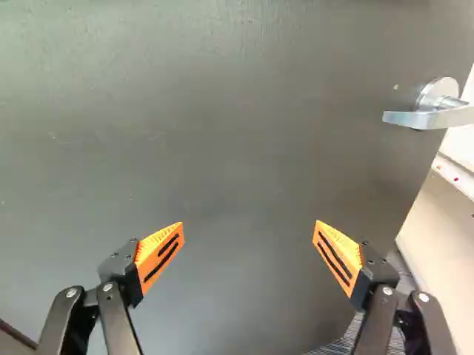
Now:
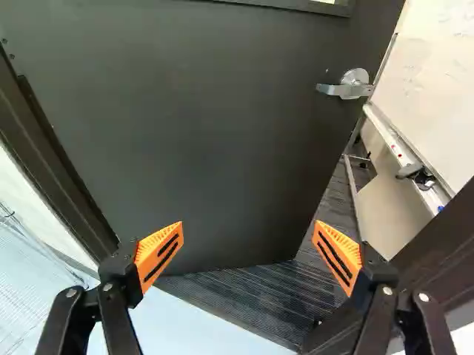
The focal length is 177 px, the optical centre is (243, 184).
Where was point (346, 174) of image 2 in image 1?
hidden
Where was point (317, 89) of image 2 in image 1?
[385, 119]
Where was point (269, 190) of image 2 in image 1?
[307, 276]
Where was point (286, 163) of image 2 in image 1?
hidden
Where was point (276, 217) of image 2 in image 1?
[319, 303]
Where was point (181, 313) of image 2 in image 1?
out of view
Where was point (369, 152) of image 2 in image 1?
hidden
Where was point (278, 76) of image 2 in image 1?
[316, 110]
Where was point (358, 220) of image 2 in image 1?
[408, 260]
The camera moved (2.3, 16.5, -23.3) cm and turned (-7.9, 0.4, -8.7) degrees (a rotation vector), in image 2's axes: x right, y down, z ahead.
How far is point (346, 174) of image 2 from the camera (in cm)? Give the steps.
Same point in image 1: hidden, so can't triangulate
Depth by eye ≈ 184.9 cm
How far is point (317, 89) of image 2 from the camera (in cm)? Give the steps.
Same point in image 1: (385, 119)
Lens distortion: small
Corrected for the turn = (385, 119) rotated by (7.9, -0.4, 8.7) degrees = (401, 114)
Shift in x = 401 - 317 = 84 px
Pixels from centre = 401 - 243 = 158 px
Depth = (focal length · move right - pixels from centre · move ahead) / shift = (177 · 2.3 - 158 · (-23.3)) / 84 = (407.1 - (-3681.4)) / 84 = 4088.5 / 84 = 48.7 cm
